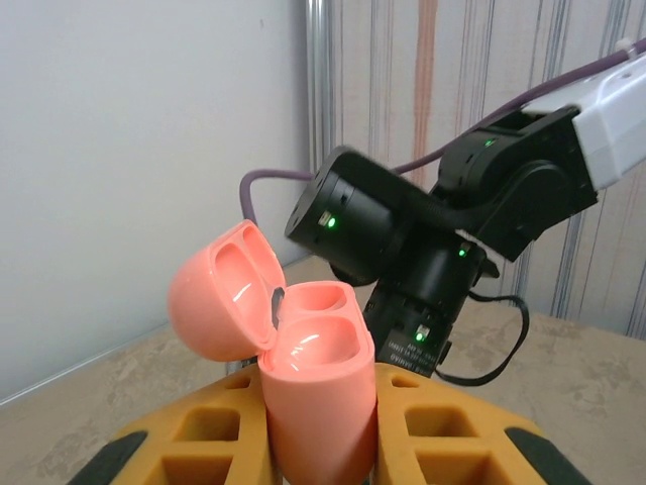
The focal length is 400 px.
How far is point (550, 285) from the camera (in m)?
0.731
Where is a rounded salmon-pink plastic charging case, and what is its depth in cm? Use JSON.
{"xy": [315, 359], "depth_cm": 7.1}
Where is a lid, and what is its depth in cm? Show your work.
Pixel: (223, 288)
Endpoints: (198, 253), (266, 350)
Apparent span = sqrt((266 - 198)^2 + (350 - 253)^2) = 118 px
Physical span ≈ 2.1 cm
Depth = focal length * physical span / apparent span = 400 * 2.1 / 118 = 7.1 cm
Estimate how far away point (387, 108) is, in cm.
84.1
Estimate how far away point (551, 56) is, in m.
0.643
